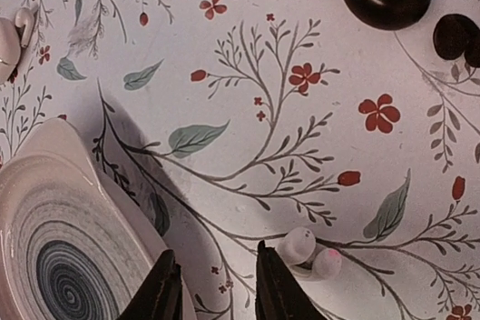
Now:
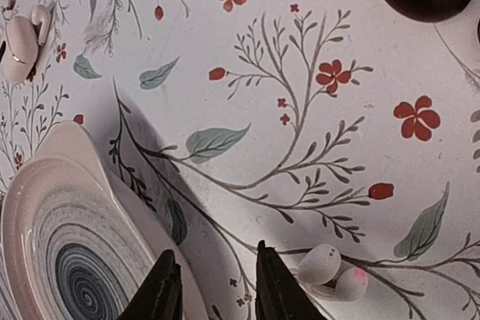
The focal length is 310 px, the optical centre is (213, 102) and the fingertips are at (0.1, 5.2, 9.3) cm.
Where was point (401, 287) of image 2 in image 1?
[373, 266]
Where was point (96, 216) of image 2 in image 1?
[80, 212]
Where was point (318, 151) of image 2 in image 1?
[291, 144]
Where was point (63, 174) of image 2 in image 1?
[47, 171]
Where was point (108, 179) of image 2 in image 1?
[95, 173]
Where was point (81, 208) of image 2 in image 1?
[64, 205]
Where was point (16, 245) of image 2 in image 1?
out of view
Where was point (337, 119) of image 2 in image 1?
[307, 115]
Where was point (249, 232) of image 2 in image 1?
[230, 220]
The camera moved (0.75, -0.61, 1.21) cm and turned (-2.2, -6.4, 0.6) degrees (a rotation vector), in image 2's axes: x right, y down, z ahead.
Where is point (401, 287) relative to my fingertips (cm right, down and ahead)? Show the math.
Match in image 1: (373, 266)
Lens distortion: too large to triangulate
Depth ≈ 8.8 cm
Right of the camera ≈ 7.1 cm
Down from the camera ≈ 7.0 cm
From the fingertips = (right, down, depth) - fingertips = (7.1, 7.0, 8.8) - (0.1, 5.2, 9.3) = (7.0, 1.8, -0.5) cm
Between the fingers? no
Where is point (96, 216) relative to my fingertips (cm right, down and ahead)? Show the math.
Match in image 1: (80, 212)
Lens distortion: too large to triangulate
Depth ≈ 15.2 cm
Right of the camera ≈ -6.3 cm
Down from the camera ≈ 6.2 cm
From the fingertips = (right, down, depth) - fingertips = (-6.3, 6.2, 15.2) - (0.1, 5.2, 9.3) = (-6.4, 1.0, 5.9) cm
Between the fingers? no
